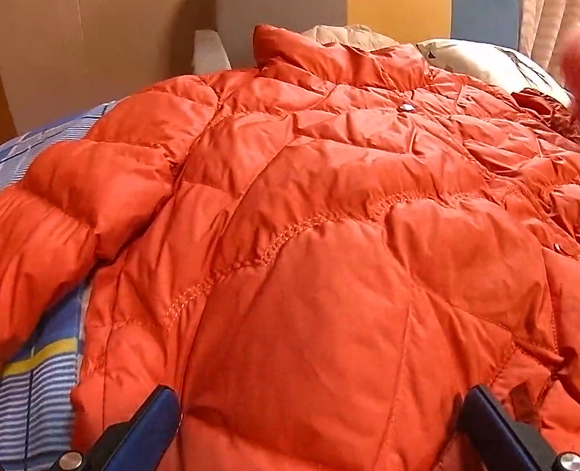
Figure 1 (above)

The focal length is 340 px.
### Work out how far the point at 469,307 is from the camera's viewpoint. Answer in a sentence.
Measured from the camera, the point at 469,307 is 0.12 m away.

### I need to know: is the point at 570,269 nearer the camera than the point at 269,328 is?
no

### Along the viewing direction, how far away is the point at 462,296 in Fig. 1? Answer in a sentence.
The distance from the camera to the point at 462,296 in Fig. 1 is 0.12 m.

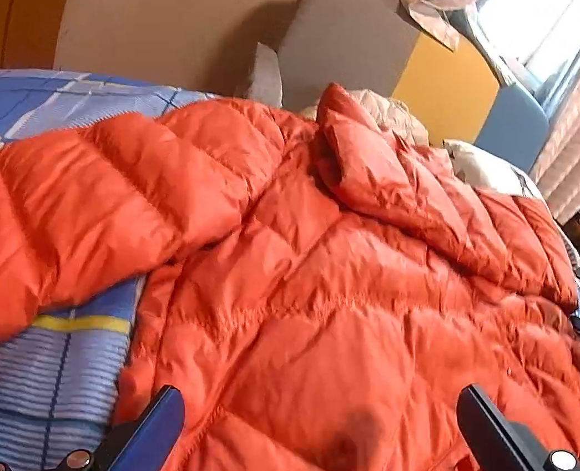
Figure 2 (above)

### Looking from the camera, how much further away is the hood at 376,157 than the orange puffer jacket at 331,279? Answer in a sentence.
The distance from the camera to the hood at 376,157 minus the distance to the orange puffer jacket at 331,279 comes out to 0.09 m.

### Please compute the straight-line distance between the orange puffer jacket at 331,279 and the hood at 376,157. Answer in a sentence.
The distance of the orange puffer jacket at 331,279 from the hood at 376,157 is about 0.14 m.

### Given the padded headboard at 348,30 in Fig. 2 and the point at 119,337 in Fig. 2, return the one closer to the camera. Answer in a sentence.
Between the padded headboard at 348,30 in Fig. 2 and the point at 119,337 in Fig. 2, the one more in the foreground is the point at 119,337 in Fig. 2.

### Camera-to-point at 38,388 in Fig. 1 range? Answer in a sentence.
From where the picture was taken, the point at 38,388 in Fig. 1 is about 0.11 m away.

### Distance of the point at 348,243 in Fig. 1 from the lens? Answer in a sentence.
In camera coordinates, the point at 348,243 in Fig. 1 has a depth of 0.14 m.

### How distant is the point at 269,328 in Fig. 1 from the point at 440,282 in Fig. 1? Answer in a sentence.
The direct distance between the point at 440,282 in Fig. 1 and the point at 269,328 in Fig. 1 works out to 0.07 m.

